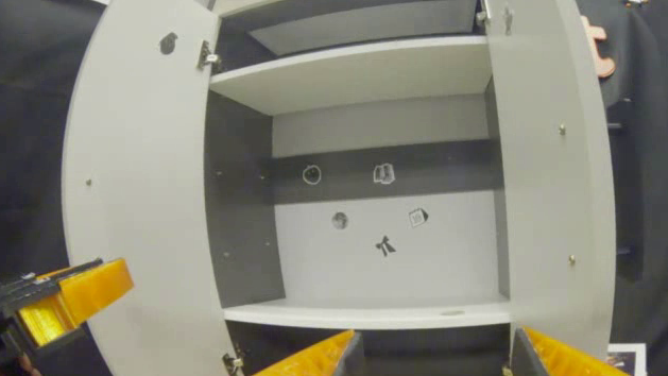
Input: Determine whether point (250, 309) or point (534, 33) is closer to the camera.
Output: Point (534, 33).
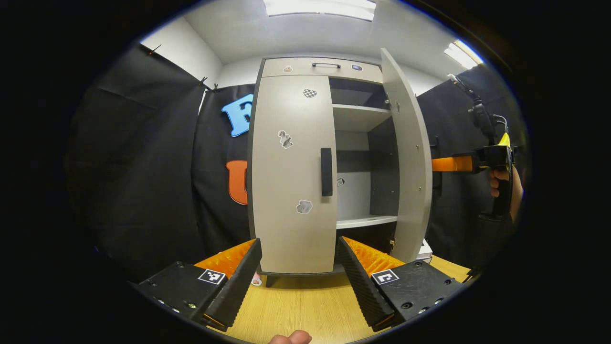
Input: Determine whether point (184, 189) or point (298, 181) is closer to the camera.
Output: Point (298, 181).
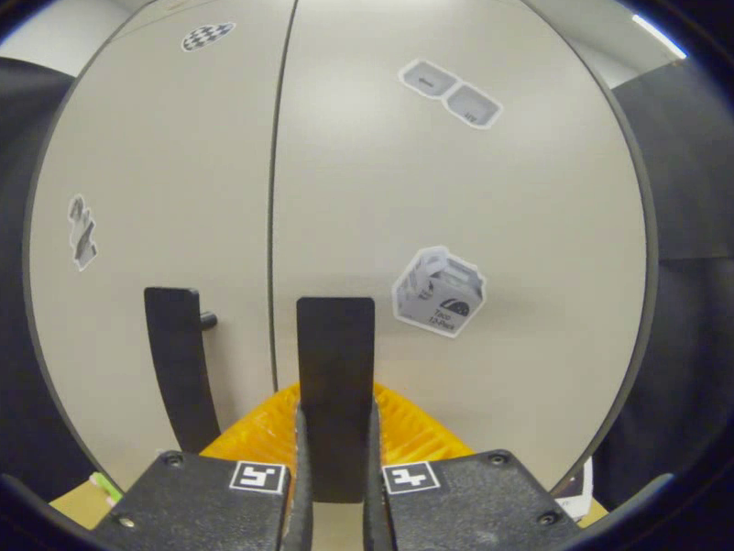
Input: Determine whether point (302, 437) or point (231, 269) is closer to the camera.
Output: Point (302, 437).
